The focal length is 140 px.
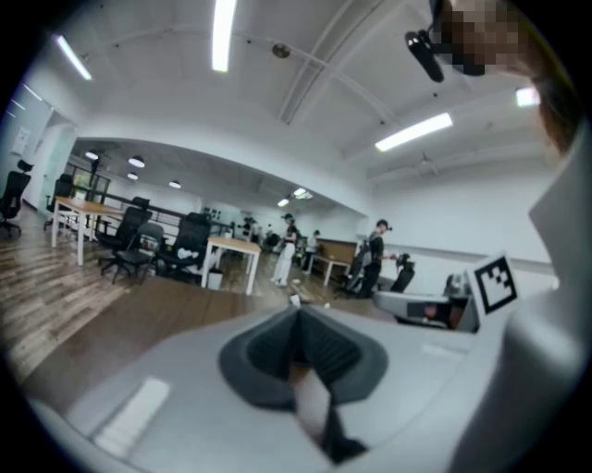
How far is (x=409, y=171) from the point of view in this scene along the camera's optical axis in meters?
2.43

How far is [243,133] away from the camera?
2.16m

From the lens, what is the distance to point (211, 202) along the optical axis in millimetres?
4346

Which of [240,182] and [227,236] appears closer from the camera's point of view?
[227,236]

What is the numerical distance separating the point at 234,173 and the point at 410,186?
529.8 cm

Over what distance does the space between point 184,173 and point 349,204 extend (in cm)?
534.9

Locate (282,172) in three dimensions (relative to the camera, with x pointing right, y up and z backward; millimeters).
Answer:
(-268, 1204, -2472)

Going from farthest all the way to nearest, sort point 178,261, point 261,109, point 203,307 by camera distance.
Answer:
point 261,109 → point 178,261 → point 203,307

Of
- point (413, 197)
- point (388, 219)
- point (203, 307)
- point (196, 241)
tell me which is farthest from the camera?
point (388, 219)

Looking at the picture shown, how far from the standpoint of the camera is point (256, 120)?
87.22 inches

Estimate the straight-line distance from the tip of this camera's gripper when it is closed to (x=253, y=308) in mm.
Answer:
418

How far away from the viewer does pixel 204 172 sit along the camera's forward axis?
4113 mm

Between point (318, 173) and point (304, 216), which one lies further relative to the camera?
point (304, 216)

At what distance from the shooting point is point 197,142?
1.87 metres

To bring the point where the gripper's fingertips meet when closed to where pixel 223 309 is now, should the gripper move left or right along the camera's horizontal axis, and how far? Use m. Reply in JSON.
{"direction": "left", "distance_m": 0.239}

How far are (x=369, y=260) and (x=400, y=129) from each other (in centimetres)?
225.5

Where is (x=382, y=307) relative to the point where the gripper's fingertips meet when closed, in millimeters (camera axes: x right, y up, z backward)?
(110, -45, -52)

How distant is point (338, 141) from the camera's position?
8.882 ft

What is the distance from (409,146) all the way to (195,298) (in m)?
3.62

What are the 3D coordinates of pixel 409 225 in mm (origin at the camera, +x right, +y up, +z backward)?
(2435, 225, -2541)

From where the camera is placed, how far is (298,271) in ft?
14.49

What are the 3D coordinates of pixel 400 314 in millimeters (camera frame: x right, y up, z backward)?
(133, -100, -139)

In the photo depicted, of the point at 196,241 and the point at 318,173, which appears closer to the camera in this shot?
the point at 196,241

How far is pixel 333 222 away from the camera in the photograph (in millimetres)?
4756

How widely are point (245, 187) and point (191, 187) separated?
1878 millimetres

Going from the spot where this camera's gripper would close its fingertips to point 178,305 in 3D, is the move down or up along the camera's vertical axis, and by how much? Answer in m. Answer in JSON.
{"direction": "down", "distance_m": 0.150}

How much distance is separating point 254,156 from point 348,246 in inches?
131.32
